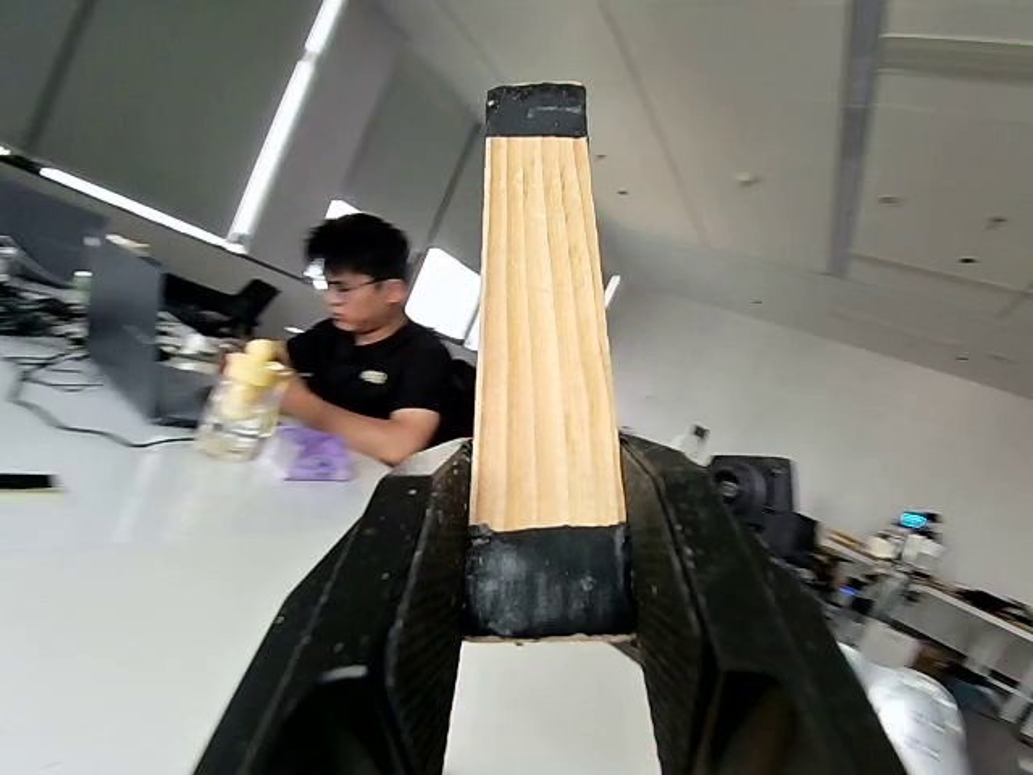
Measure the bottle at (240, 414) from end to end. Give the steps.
Physical span ≈ 18.7 cm
Edge pixels: (225, 457), (267, 341)
Span in the image = √((267 - 225)² + (457 - 341)²) = 123 px
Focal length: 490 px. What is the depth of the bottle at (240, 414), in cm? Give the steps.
Distance from the camera = focal length × physical span / span in the image = 490 × 18.7 / 123 = 74.5 cm
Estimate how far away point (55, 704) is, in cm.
30.6
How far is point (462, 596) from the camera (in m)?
0.08
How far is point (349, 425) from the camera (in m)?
1.02
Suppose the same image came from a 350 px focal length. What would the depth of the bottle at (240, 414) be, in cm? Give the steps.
Distance from the camera = focal length × physical span / span in the image = 350 × 18.7 / 123 = 53.2 cm
